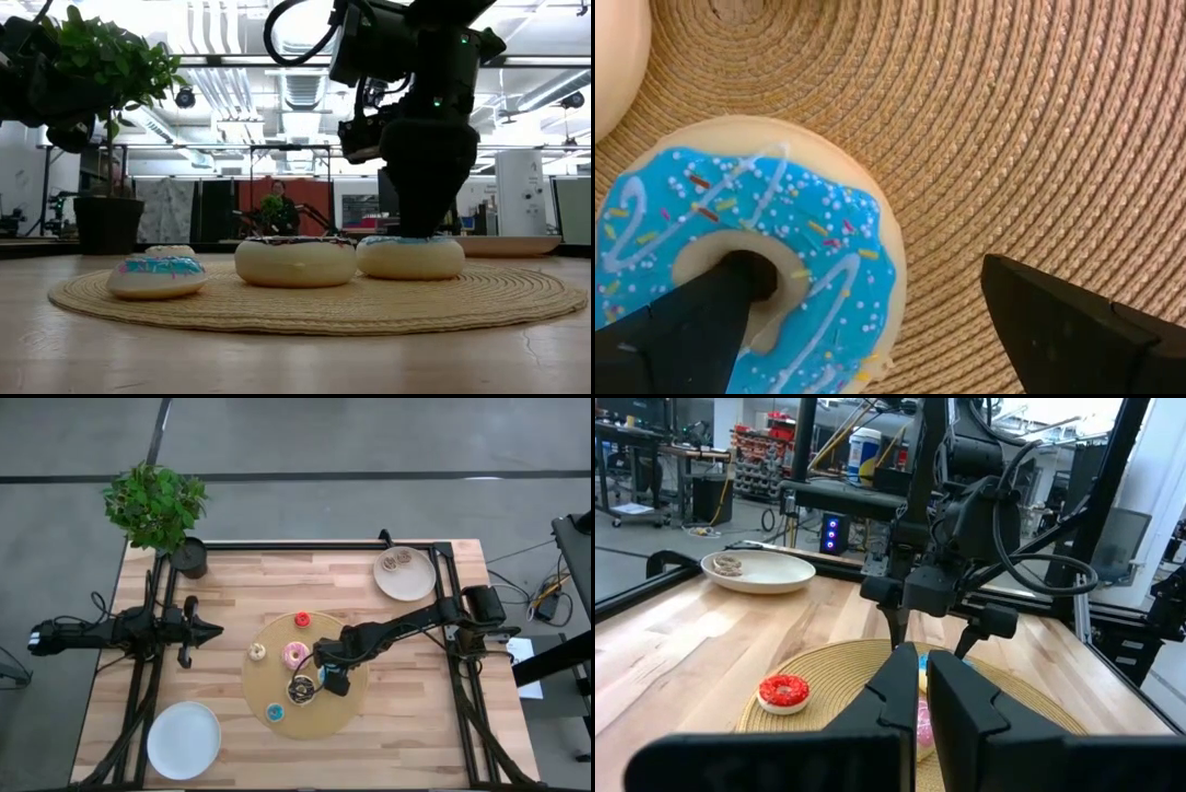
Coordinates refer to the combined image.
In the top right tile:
the light blue iced donut at (761,237) distance (gripper tips)	4 centimetres
